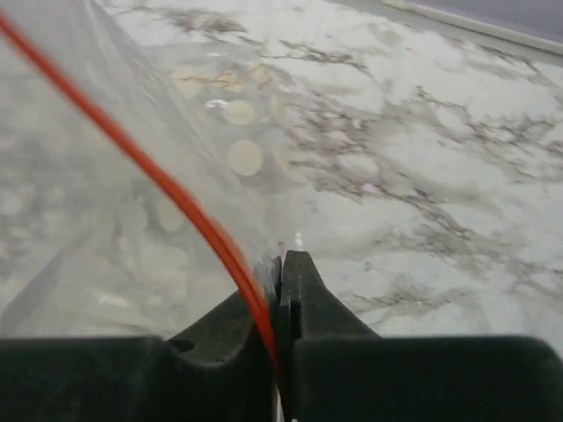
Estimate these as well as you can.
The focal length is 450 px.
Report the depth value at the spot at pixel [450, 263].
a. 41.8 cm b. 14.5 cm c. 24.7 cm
a. 41.8 cm

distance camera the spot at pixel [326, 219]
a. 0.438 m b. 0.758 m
a. 0.438 m

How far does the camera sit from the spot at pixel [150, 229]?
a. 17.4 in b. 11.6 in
a. 17.4 in

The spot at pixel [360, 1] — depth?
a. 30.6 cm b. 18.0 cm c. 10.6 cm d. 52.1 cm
d. 52.1 cm

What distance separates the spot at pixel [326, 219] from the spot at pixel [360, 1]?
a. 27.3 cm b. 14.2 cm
a. 27.3 cm

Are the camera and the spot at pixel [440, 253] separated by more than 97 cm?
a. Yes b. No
b. No

